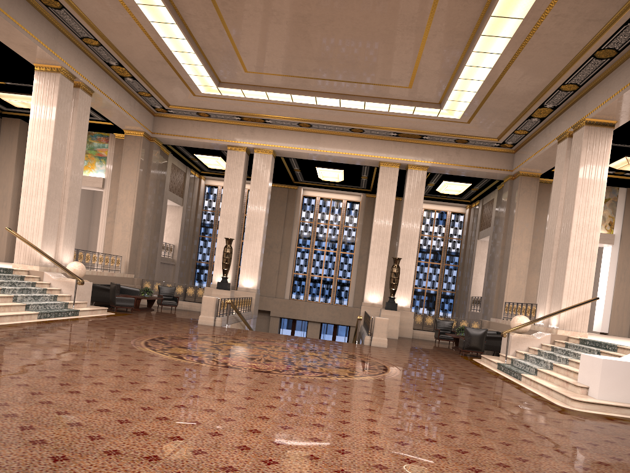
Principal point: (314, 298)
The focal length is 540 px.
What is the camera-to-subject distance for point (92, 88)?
1573 centimetres

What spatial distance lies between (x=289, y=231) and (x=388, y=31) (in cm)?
1525

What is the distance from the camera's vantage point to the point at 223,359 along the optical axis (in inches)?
362

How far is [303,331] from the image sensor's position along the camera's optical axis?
27318 mm

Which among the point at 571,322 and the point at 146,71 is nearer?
the point at 571,322

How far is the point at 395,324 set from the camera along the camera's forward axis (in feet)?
60.9

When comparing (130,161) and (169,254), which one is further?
(169,254)

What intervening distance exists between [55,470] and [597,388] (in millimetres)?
8185

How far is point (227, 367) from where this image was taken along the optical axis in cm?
849

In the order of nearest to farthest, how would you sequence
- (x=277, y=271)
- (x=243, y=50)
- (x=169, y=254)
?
1. (x=243, y=50)
2. (x=169, y=254)
3. (x=277, y=271)

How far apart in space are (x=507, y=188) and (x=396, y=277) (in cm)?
557

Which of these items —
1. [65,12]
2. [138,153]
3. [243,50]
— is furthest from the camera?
[138,153]

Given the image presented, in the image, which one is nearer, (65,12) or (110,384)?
(110,384)

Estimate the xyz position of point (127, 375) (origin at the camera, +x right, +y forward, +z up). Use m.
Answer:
(-2.38, 6.88, -0.97)

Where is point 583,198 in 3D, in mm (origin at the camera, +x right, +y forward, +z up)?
(6658, 13438, 2496)

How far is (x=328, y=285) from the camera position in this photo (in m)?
27.7

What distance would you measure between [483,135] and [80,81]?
42.1ft

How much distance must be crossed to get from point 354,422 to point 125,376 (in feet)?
9.78

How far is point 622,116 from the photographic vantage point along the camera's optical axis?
1296 cm

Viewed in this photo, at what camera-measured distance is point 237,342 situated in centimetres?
1207

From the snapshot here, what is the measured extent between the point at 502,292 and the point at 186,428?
16774 mm

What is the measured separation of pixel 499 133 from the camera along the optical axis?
59.9 ft

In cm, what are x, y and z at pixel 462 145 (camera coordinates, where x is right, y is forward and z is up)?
(536, 1972, 559)
